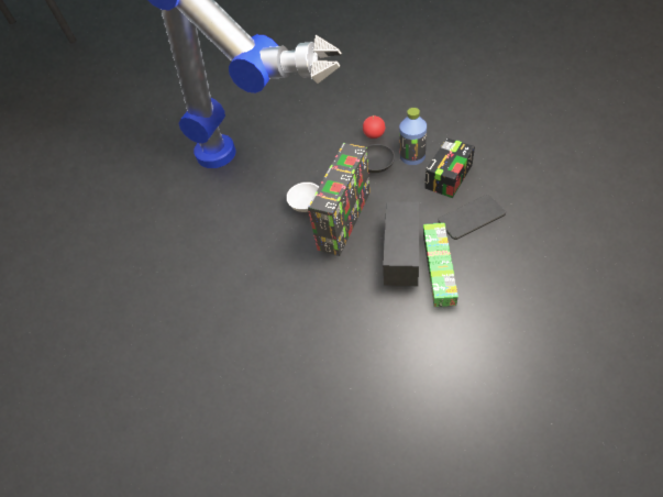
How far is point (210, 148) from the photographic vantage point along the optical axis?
53.25 inches

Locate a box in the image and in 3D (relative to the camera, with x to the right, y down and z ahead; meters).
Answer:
(401, 244), at (0.151, -0.009, 1.060)

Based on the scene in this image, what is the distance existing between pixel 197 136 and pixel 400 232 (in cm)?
60.7

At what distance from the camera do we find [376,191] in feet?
4.145

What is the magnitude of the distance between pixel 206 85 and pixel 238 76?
0.181 m

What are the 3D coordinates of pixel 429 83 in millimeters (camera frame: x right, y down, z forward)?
(301, -510, 1502)

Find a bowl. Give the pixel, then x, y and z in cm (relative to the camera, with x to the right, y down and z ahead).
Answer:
(379, 157), at (13.1, -24.6, 132.9)

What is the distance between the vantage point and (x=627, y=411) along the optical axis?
0.885 m

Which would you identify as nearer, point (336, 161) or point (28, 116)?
point (336, 161)

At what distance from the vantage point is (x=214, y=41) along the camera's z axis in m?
1.031

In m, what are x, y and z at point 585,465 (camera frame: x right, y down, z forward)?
(0.430, 0.366, 0.844)

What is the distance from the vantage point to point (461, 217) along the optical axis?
1174 millimetres

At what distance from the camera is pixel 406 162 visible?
1.305 metres

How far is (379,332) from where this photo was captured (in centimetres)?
103.3

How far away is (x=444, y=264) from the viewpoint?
3.503 feet

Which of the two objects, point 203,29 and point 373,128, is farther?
point 373,128

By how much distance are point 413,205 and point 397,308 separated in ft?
0.783

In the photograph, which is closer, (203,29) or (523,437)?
(523,437)

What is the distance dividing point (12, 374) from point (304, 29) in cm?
138.6
